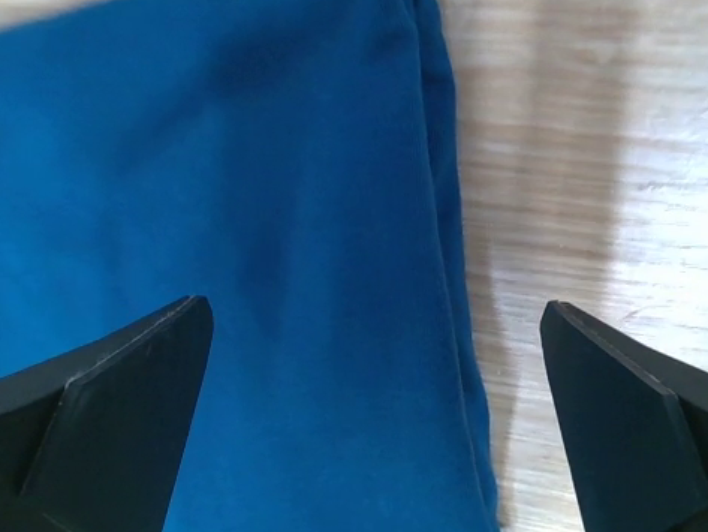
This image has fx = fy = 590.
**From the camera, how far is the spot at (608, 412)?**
11 cm

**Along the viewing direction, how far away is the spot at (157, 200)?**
18 cm

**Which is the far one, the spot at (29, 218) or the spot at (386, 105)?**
the spot at (29, 218)

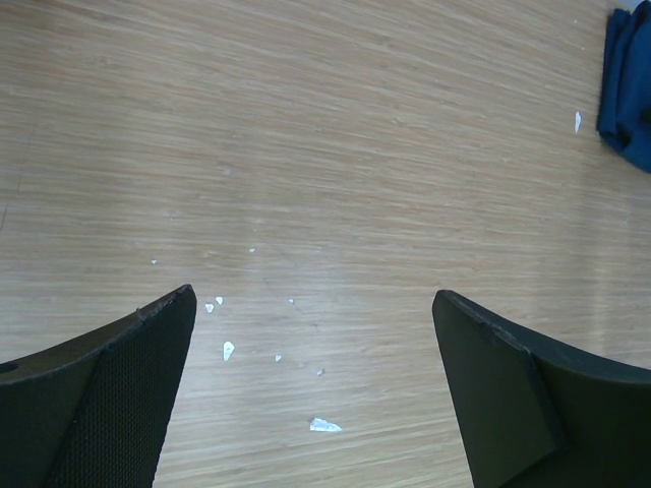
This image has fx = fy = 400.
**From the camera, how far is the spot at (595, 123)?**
55 cm

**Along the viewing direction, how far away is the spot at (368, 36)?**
40 cm

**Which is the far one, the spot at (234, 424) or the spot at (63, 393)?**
the spot at (234, 424)

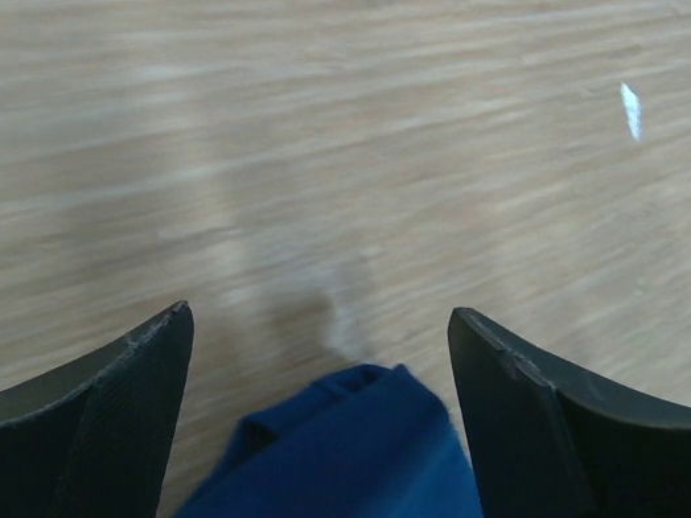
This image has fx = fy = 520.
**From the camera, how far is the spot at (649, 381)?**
26 cm

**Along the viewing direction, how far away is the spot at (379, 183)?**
20 cm

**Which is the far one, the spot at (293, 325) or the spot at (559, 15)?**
the spot at (559, 15)

